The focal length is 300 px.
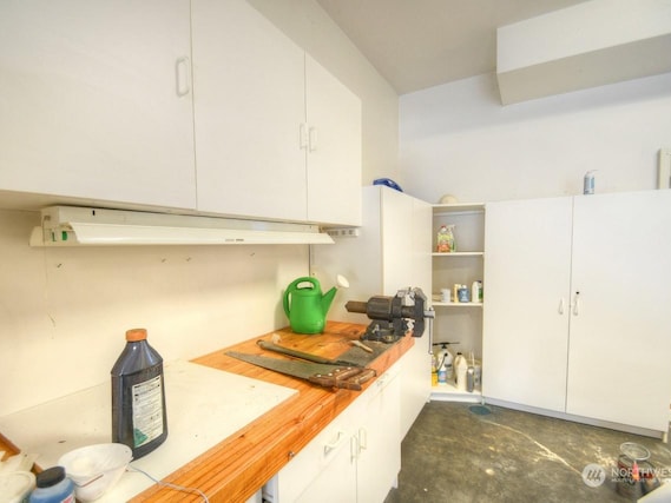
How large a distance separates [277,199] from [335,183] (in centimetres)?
45

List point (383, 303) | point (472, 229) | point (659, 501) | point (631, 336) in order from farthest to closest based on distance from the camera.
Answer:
point (472, 229) → point (631, 336) → point (383, 303) → point (659, 501)

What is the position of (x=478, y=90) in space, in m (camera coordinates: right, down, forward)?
(1.36, -1.55, 3.00)

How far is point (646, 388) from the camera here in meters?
2.23

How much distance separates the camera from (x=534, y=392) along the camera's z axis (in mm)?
2516

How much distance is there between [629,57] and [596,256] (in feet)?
4.54

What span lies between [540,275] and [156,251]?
2660mm

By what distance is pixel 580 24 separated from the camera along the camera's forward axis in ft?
7.00

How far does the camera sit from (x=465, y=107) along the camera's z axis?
10.0 feet

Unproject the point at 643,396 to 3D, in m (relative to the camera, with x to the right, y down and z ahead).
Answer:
(2.13, 1.01, 2.24)

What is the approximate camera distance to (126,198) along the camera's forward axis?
0.70 meters

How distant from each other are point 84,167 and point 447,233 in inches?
107

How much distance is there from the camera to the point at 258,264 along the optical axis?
1566mm

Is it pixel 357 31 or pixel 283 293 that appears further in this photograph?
pixel 357 31

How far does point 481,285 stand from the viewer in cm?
287

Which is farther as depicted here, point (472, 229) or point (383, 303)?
point (472, 229)

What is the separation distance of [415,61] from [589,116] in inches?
59.5

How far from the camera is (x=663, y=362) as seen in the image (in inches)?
86.1

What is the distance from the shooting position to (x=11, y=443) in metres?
0.67

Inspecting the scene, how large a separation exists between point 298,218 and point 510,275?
6.78 ft

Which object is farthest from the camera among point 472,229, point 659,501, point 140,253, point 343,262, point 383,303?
point 472,229

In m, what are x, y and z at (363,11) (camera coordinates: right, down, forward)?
(0.18, -1.63, 2.08)
